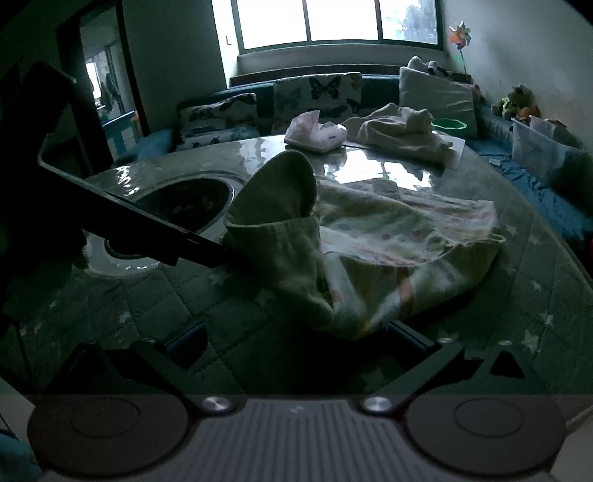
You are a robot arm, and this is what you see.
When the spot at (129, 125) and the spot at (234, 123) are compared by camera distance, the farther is the spot at (129, 125).
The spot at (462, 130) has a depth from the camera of 1.30 metres.
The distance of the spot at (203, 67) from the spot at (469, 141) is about 1.96 metres.
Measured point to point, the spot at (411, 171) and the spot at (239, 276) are 0.33 metres apart.
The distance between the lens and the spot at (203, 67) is 1.66 metres.
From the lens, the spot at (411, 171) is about 0.42 metres away.
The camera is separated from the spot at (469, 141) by 1.37 metres.
